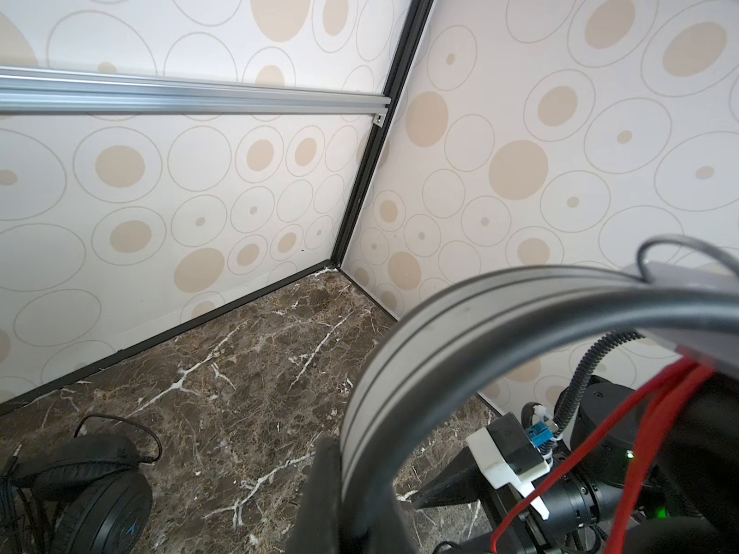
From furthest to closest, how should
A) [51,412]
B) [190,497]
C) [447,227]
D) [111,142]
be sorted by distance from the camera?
[447,227]
[51,412]
[111,142]
[190,497]

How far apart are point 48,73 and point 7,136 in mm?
81

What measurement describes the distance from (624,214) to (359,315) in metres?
0.557

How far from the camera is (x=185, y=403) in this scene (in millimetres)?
514

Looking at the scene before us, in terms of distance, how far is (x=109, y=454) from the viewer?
35.9 centimetres

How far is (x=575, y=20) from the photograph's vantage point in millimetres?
517

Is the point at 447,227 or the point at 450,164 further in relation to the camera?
the point at 447,227

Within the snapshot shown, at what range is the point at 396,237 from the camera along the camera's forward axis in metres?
0.845

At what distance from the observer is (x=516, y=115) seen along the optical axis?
23.68 inches

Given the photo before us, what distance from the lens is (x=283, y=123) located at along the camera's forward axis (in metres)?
0.557

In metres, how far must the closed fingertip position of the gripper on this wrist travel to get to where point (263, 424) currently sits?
0.518

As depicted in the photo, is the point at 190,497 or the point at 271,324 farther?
the point at 271,324

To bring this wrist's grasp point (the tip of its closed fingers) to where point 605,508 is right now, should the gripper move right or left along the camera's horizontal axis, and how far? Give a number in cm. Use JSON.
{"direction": "right", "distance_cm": 21.3}

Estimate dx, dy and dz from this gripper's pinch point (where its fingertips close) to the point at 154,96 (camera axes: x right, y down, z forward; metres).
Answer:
(-0.254, -0.255, 0.263)

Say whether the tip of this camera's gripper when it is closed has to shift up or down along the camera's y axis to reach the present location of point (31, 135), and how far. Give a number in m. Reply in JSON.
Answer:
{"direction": "up", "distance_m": 0.195}

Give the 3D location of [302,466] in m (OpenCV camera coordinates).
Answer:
(-0.115, 0.298, 0.516)

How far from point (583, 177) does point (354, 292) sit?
0.553 m

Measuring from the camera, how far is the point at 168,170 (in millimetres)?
447

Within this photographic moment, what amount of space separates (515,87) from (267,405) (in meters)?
0.712

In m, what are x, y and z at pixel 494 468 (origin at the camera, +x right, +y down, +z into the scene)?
(0.034, 0.050, 0.089)

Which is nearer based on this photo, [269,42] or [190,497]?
[190,497]

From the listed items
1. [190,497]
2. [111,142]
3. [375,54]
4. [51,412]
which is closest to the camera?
[190,497]

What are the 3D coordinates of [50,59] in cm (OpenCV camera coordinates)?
(-32.3, -20.6, 29.0)

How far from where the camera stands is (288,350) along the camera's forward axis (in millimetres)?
663

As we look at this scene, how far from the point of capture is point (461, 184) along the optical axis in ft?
2.295

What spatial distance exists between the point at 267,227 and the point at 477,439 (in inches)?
22.67

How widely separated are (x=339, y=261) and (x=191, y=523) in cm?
89.7
